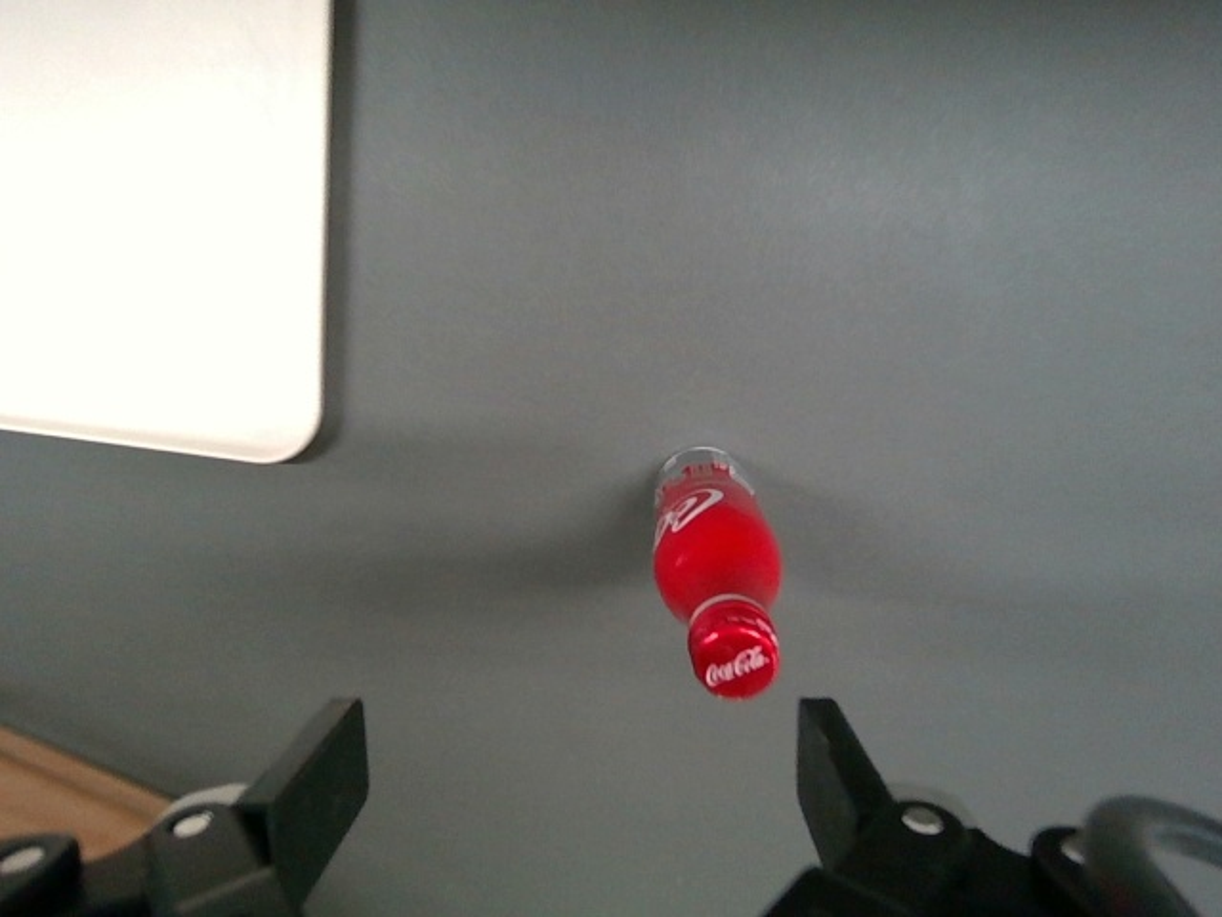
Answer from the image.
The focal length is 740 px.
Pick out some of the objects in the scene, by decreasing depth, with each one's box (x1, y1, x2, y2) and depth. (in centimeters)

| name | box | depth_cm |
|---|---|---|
| white tray | [0, 0, 332, 462] | 37.3 |
| red Coca-Cola bottle | [653, 447, 781, 699] | 25.6 |

